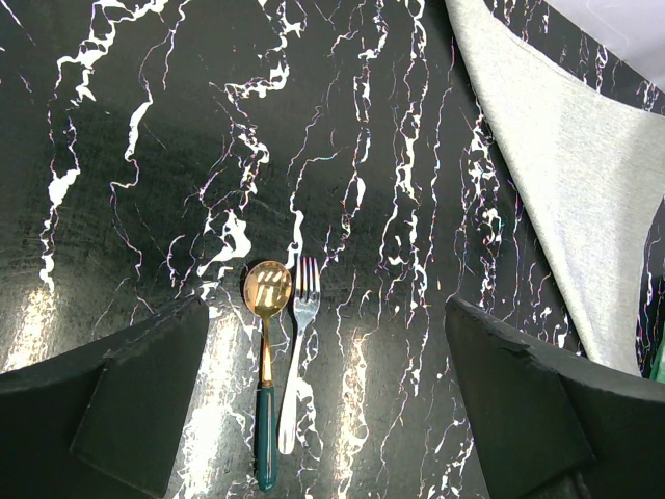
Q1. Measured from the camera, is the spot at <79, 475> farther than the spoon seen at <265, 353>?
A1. No

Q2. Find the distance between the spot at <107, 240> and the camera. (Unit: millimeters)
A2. The depth is 287 millimeters.

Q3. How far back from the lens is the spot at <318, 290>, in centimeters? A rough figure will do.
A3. 36 centimeters, roughly.

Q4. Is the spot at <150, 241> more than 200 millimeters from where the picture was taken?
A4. Yes

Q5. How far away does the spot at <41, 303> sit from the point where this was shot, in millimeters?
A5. About 267 millimeters.

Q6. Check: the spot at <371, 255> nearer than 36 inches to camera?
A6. Yes

